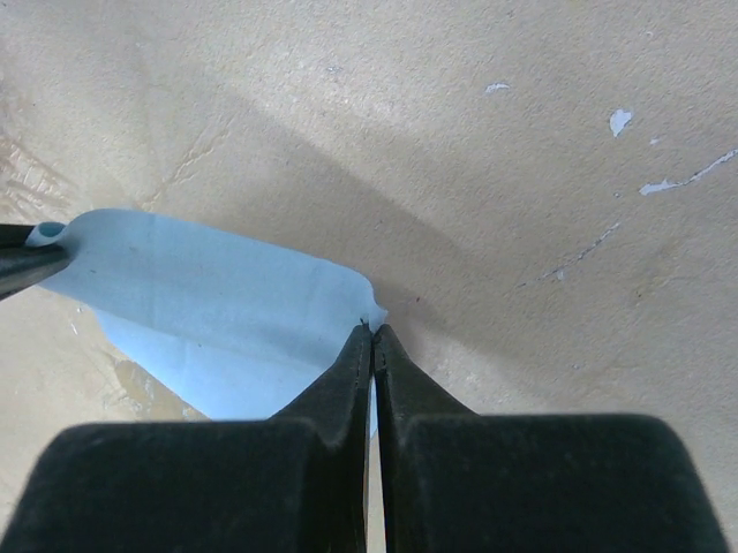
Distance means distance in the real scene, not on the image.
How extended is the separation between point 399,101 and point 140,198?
4.86 inches

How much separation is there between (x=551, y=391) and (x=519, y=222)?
6.0cm

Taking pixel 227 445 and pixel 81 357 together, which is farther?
pixel 81 357

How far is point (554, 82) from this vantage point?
132 millimetres

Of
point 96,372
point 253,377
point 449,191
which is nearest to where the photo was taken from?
point 449,191

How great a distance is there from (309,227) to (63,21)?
0.452ft

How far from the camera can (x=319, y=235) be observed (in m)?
0.17

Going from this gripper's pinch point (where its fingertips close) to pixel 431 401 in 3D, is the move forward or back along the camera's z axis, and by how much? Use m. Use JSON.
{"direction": "back", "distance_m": 0.064}

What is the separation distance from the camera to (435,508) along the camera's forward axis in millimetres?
31

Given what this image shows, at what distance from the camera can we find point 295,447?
36 millimetres

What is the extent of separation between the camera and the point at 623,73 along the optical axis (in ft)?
0.41

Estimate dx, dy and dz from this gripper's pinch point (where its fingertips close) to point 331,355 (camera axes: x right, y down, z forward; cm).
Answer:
(-1.5, 1.0, 1.2)

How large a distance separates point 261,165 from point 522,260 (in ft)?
0.34

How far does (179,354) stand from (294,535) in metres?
0.18

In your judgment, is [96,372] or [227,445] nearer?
[227,445]

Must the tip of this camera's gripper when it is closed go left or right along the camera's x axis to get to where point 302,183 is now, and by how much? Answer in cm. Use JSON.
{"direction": "left", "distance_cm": 2.6}

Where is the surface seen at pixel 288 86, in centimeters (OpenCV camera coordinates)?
(-3.1, -7.0, 16.1)

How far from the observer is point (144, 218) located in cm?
14.1

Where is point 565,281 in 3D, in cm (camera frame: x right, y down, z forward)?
(6.1, 0.0, 14.6)

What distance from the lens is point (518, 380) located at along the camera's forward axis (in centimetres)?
16.0

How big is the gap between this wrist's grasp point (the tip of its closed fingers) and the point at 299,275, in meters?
0.03

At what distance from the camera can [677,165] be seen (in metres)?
0.13

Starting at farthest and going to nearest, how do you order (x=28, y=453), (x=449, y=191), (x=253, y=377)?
1. (x=28, y=453)
2. (x=253, y=377)
3. (x=449, y=191)

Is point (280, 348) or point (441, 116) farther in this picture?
point (280, 348)

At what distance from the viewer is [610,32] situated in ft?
0.41

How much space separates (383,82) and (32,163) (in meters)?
0.18

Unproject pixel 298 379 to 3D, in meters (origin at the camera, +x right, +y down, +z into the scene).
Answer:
(-0.031, 0.038, 0.177)
